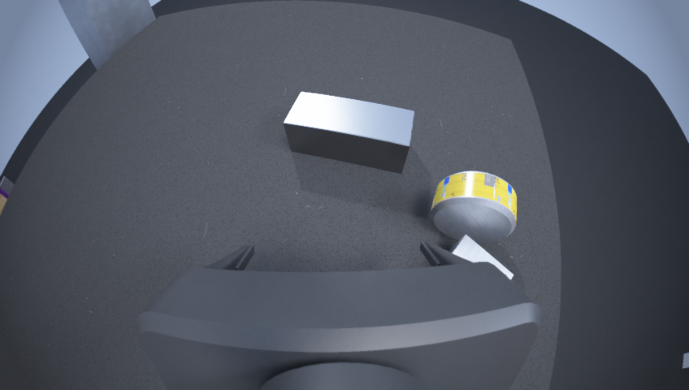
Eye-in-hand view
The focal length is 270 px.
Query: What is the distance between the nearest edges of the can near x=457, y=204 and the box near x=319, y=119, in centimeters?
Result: 5 cm
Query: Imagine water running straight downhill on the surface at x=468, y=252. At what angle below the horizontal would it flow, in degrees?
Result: 0 deg
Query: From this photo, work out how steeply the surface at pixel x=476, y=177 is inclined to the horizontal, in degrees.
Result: 22 deg
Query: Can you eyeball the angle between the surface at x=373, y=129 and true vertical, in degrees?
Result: 90 deg
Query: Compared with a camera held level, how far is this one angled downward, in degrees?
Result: 61 deg
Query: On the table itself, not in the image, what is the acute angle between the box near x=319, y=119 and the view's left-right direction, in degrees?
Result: 15 deg
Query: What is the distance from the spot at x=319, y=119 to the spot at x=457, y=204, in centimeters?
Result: 17 cm
